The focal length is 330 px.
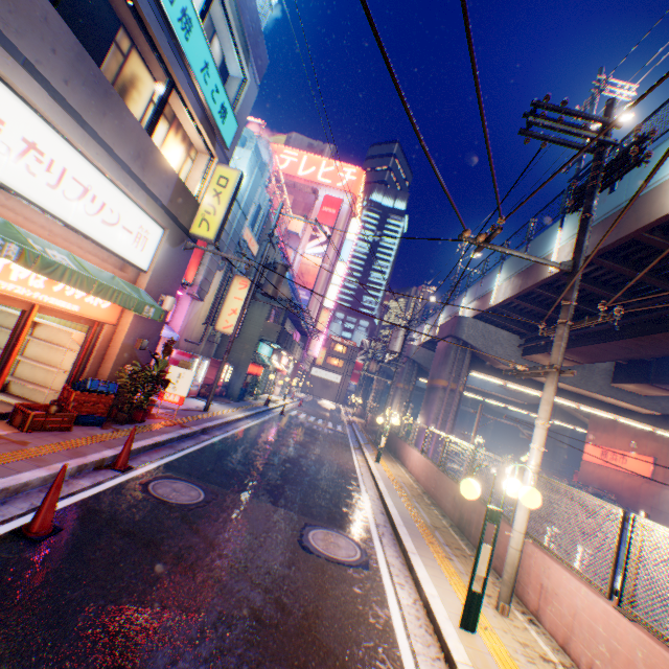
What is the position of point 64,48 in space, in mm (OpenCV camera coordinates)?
(-4333, -4584, 5363)

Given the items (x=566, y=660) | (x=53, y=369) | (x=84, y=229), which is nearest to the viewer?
(x=566, y=660)

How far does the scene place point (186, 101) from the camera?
28.2ft

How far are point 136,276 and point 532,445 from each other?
10.0 metres

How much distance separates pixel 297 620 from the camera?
4.13 m

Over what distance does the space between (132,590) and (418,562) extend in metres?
4.84

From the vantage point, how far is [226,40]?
9961mm

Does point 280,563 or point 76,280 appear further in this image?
point 76,280

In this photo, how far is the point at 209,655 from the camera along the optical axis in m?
3.28

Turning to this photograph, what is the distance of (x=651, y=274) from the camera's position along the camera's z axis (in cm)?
1118

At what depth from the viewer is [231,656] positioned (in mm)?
3340

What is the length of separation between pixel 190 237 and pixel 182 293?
226 inches

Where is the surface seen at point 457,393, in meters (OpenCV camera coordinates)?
(7.45, 3.58, 20.30)

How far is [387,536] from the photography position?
7.60m

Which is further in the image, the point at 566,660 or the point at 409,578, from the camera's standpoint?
the point at 409,578

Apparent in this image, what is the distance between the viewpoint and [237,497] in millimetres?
7172

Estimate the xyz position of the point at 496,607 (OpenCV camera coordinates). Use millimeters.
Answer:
(2659, 4501, 5508)

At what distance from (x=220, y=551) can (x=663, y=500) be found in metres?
30.6

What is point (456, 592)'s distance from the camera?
5.63 meters

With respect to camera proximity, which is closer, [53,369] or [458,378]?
[53,369]

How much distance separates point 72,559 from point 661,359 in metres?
24.0

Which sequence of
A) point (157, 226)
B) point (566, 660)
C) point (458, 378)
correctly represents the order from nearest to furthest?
point (566, 660), point (157, 226), point (458, 378)

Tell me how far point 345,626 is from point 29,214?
8472 mm
